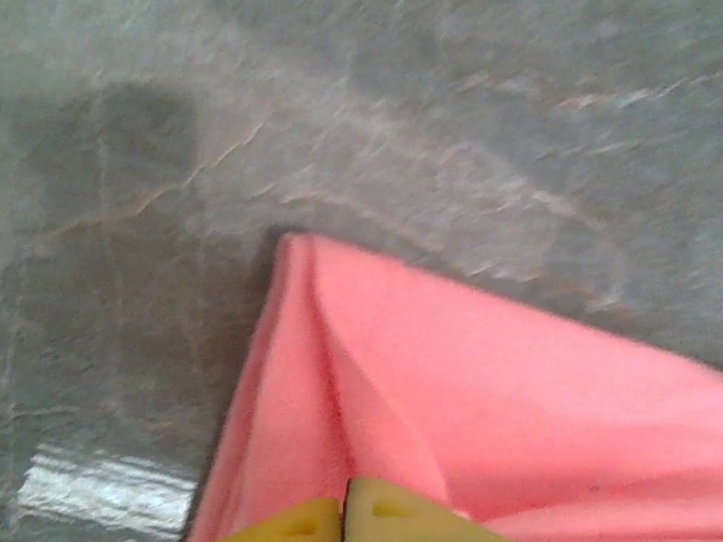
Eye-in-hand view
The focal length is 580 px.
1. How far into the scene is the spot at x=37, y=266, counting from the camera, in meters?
The depth is 0.11 meters.
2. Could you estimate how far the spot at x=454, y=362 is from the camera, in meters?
It's roughly 0.14 meters from the lens.
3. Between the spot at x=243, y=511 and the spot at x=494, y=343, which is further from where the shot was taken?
It's the spot at x=494, y=343.
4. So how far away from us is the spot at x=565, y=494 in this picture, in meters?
I'd estimate 0.16 meters.
